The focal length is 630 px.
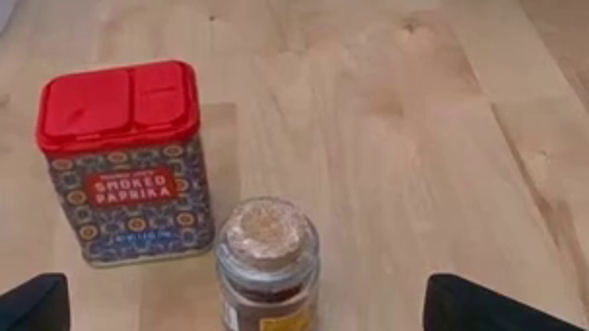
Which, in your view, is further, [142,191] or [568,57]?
[568,57]

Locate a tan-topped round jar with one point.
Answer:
(265,273)

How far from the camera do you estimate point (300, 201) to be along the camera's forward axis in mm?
318

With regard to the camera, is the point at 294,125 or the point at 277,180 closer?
the point at 277,180

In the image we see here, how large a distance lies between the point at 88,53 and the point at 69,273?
0.183 metres

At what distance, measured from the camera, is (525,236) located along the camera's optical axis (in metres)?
0.305

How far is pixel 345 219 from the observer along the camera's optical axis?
0.311 m

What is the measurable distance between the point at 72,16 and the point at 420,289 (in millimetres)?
313

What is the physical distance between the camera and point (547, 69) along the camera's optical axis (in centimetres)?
39.2

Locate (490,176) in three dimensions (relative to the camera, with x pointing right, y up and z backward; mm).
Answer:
(95, -6, -331)

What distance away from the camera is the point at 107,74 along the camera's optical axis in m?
0.260

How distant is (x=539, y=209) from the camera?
1.039 ft

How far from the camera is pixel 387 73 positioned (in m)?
0.392

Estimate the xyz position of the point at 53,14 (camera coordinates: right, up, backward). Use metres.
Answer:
(-0.177, 0.111, -0.446)

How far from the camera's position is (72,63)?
40.3cm

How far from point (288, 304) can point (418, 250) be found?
0.278ft

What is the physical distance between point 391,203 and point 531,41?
162mm

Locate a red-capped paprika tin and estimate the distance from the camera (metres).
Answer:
[121, 154], 0.244 metres
